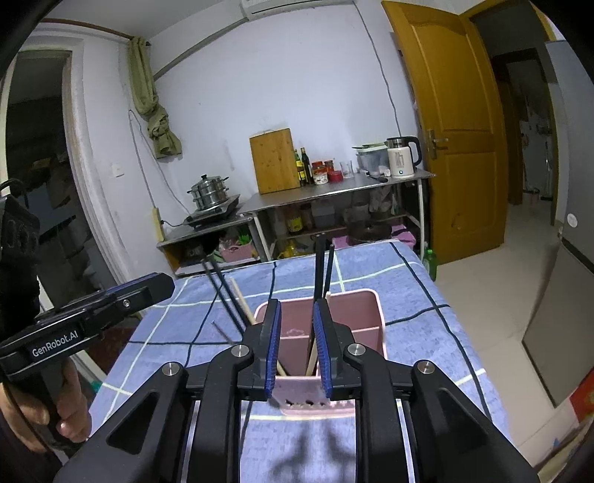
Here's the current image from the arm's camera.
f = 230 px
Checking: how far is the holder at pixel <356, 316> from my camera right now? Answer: Its depth is about 27.0 centimetres.
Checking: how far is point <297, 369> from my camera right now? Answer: Its depth is about 26.5 centimetres.
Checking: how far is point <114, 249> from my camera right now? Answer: Its depth is about 106.0 centimetres.
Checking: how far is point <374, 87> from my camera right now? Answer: Its depth is about 127.2 centimetres.
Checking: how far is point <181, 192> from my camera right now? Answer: Its depth is about 169.2 centimetres.
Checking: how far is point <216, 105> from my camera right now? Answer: Its depth is about 140.0 centimetres.
